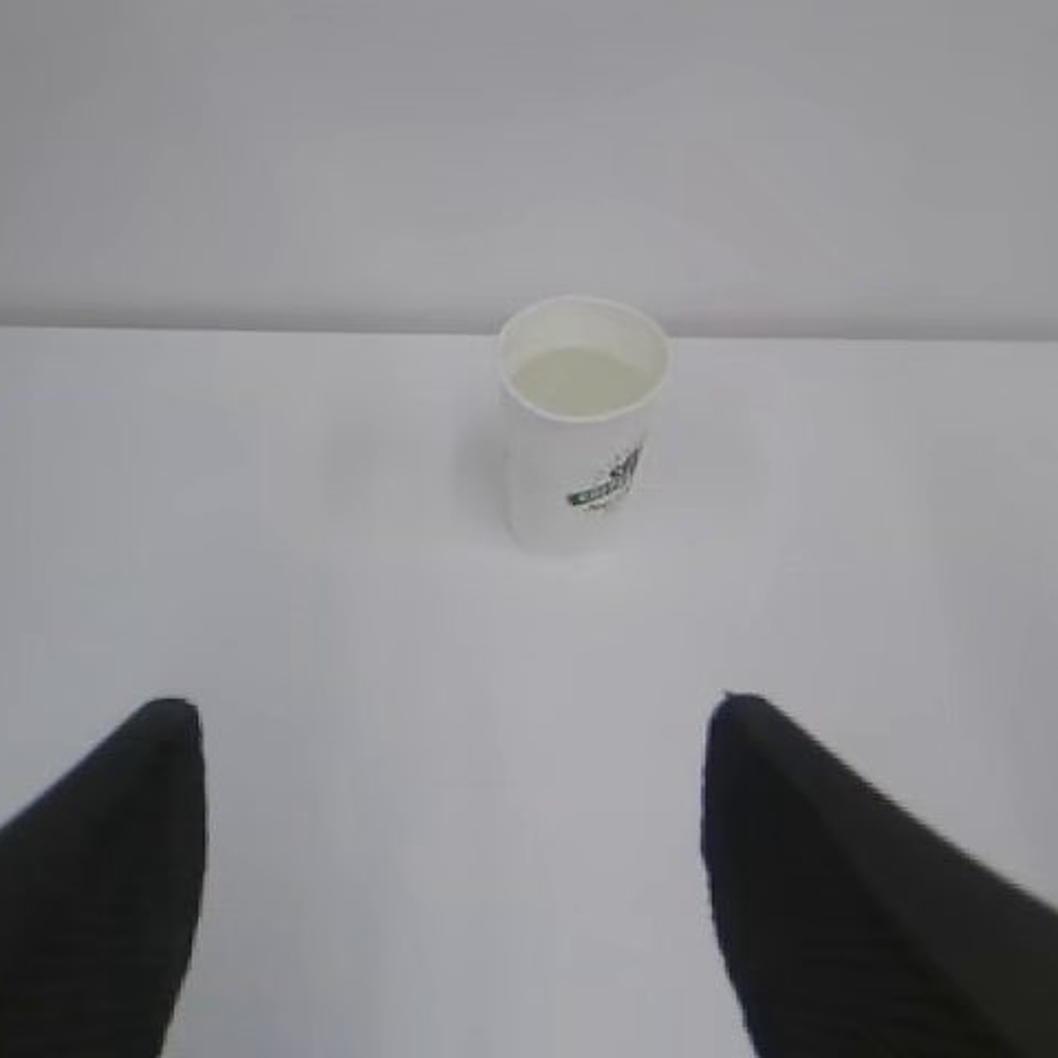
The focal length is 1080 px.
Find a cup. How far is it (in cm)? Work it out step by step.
Location: (587, 362)
Opposite edges: (581, 298), (594, 551)
Size in pixels = sqrt((594 - 581)^2 + (551 - 298)^2) = 253 px
Physical size ≈ 12.6 cm
Depth = focal length * physical size / size in pixels = 1080 * 12.6 / 253 = 53.8 cm
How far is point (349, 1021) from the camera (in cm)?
39.6
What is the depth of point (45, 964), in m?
0.08
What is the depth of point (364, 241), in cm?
65.9
